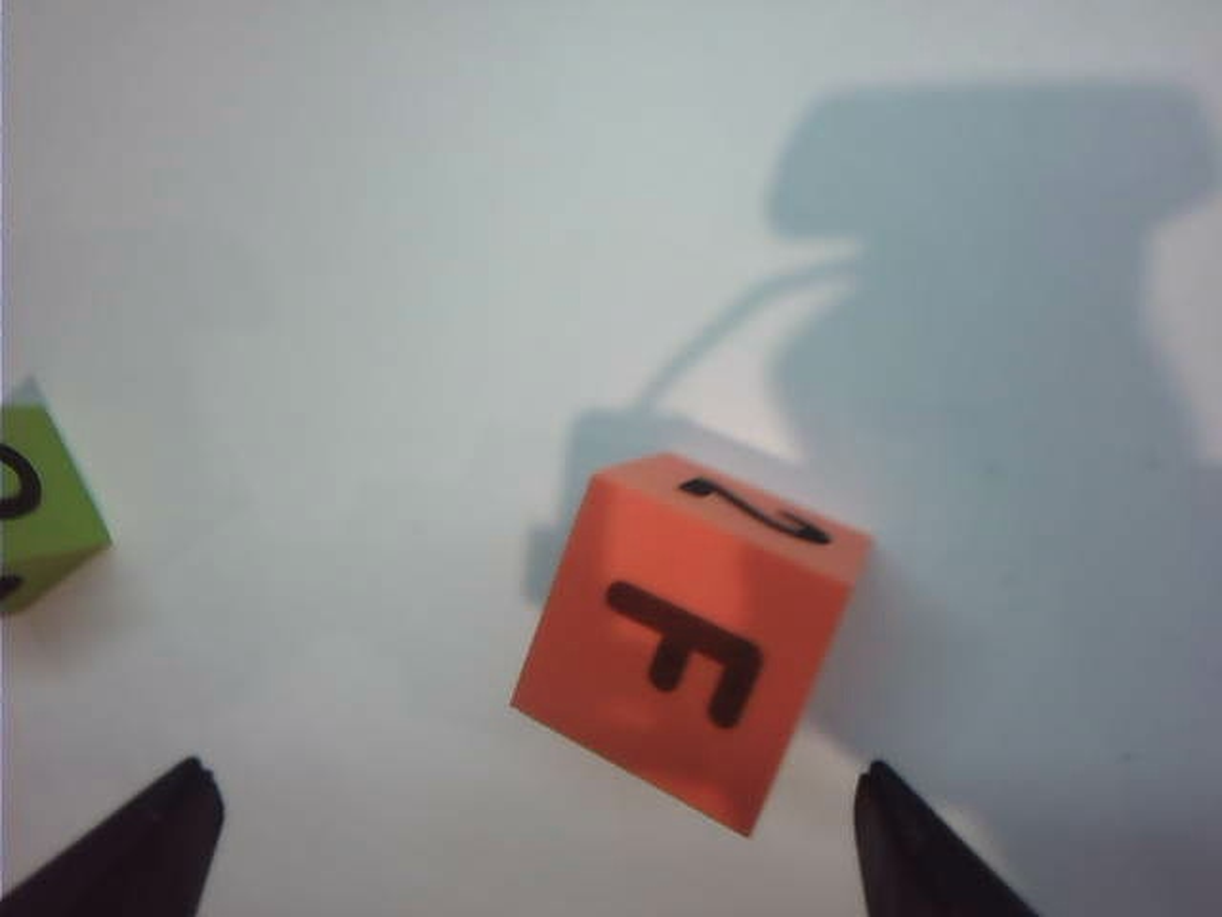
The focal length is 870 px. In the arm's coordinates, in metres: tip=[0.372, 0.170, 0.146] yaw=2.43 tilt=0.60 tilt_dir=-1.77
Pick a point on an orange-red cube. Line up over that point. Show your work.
Orange-red cube: at (690, 642)
Spot straight below the gripper: (688, 653)
Error right in the image ≈ 0.001 m
Error up in the image ≈ 0.002 m
Image right, in the arm's axes = (cos(yaw), sin(yaw)) = (cos(2.43), sin(2.43)) = (-0.757, 0.653)
Image up, in the arm's axes = (-sin(yaw), cos(yaw)) = (-0.653, -0.757)
Move = error right × image right + error up × image up = 0.001 × (-0.757, 0.653) + 0.002 × (-0.653, -0.757) = (-0.002, -0.001) m
New position = tip + move = (0.372, 0.170) + (-0.002, -0.001) = (0.370, 0.169) m
Length of the move = √((-0.002)² + (-0.001)²) = 0.002 m
Lined up before moving (within 0.02 m)? 0.002 < 0.02, so yes
